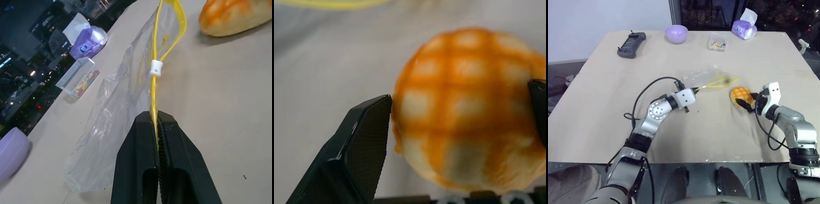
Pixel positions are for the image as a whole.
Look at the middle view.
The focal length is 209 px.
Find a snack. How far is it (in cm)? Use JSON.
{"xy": [468, 120], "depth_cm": 7.7}
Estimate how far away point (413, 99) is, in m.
0.087
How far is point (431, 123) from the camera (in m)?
0.080
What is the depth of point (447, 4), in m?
0.174
